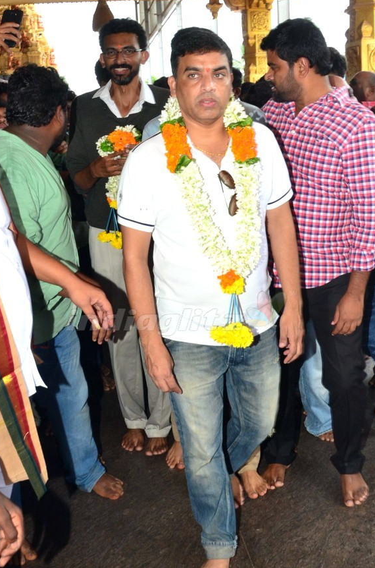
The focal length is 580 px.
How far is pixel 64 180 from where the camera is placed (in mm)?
4072

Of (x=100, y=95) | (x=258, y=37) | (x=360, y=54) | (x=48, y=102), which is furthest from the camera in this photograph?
(x=258, y=37)

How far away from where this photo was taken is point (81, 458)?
9.03 ft

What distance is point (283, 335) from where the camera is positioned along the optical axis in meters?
2.33

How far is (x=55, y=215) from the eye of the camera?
2.44 metres

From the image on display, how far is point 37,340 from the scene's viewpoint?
2.44 metres

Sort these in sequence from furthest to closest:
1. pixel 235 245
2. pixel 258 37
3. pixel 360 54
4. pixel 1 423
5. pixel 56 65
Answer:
pixel 56 65 → pixel 258 37 → pixel 360 54 → pixel 235 245 → pixel 1 423

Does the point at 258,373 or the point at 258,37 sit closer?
the point at 258,373

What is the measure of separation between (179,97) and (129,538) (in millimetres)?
1834

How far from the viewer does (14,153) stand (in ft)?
7.44

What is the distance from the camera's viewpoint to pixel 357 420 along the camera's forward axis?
2.61m

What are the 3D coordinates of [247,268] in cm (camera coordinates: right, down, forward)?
(22, -6, 208)

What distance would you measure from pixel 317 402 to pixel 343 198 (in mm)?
1256

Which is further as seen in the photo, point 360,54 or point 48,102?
point 360,54

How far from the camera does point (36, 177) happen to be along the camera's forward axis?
7.58 ft

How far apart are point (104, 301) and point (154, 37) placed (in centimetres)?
2608

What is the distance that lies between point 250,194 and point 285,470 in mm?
1493

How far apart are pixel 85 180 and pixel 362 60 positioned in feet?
14.5

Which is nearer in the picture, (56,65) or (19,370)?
(19,370)

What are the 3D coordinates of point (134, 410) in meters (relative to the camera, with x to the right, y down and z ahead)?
(-0.30, 0.70, 3.28)

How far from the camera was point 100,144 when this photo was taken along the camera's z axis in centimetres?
299

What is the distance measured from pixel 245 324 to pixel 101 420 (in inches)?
70.2

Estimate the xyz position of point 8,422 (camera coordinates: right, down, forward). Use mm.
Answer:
(-492, 378, 1614)
